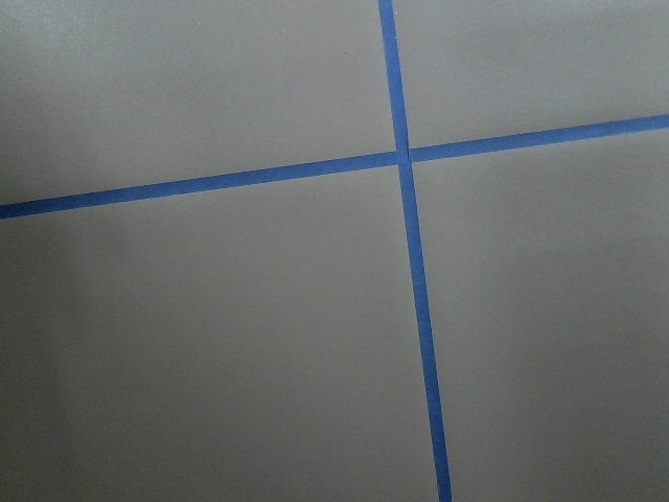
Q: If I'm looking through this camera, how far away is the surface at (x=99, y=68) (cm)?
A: 35.2 centimetres
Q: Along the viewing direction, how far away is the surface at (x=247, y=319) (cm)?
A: 36.3 centimetres
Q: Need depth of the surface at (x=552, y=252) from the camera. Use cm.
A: 35.3 centimetres
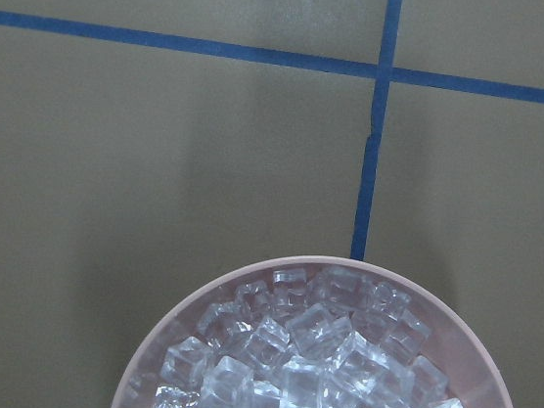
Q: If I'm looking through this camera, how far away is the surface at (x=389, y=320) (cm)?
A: 26.0 centimetres
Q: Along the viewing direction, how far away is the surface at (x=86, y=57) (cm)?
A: 31.8 centimetres
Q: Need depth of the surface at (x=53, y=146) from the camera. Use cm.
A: 31.9 centimetres
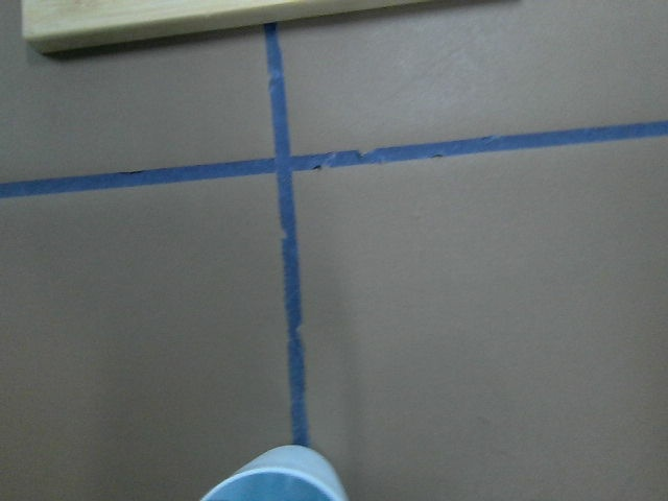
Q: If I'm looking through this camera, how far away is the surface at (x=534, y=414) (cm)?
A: 28.4 centimetres
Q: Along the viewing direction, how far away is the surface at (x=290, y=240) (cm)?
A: 30.0 centimetres
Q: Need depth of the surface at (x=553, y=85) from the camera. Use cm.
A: 31.5 centimetres
